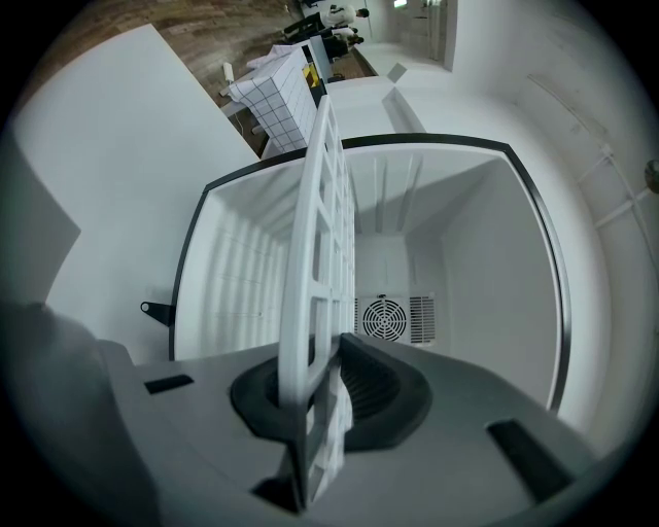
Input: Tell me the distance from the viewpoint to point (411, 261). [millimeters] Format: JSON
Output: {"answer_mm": 267}
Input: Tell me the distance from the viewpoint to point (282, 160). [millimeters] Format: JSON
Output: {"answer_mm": 147}
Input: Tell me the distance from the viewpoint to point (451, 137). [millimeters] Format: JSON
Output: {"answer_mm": 122}
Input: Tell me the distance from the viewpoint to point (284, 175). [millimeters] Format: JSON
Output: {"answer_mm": 156}
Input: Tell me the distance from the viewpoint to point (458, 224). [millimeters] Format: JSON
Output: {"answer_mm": 191}
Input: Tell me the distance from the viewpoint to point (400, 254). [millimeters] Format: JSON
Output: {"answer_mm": 270}
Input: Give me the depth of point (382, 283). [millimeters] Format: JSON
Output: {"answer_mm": 276}
